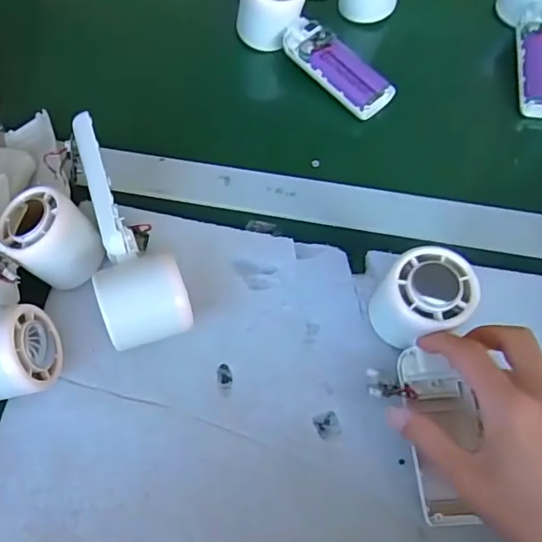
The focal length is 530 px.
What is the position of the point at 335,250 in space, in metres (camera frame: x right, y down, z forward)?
(0.047, -0.014, 0.412)

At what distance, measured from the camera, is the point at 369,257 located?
0.41m

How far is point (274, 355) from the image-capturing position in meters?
0.37

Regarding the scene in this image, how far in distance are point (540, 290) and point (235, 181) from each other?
0.24 m

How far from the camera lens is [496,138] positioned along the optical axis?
1.00 metres

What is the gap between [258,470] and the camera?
33.0cm

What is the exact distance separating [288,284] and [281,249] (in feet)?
0.10

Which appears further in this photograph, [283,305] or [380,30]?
[380,30]

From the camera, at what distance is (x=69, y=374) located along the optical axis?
343mm

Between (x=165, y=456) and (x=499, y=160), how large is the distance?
0.88m

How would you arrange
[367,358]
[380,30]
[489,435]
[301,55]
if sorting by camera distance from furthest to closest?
[380,30]
[301,55]
[367,358]
[489,435]

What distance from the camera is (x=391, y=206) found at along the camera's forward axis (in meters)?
0.45

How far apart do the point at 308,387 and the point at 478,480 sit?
0.12 metres

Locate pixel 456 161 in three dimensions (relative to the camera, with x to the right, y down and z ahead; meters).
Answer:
(0.346, -0.204, 1.084)

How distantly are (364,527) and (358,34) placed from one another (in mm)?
458

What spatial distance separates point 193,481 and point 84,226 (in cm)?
18.4

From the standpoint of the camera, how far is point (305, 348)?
375 mm

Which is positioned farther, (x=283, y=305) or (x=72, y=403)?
(x=283, y=305)

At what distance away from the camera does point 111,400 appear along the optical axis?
0.34 meters

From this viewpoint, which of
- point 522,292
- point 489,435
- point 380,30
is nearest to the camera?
point 489,435

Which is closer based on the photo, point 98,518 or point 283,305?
point 98,518

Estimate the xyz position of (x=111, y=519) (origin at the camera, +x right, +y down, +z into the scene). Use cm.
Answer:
(-9.7, 15.3, 30.7)

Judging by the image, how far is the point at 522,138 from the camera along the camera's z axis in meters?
0.95
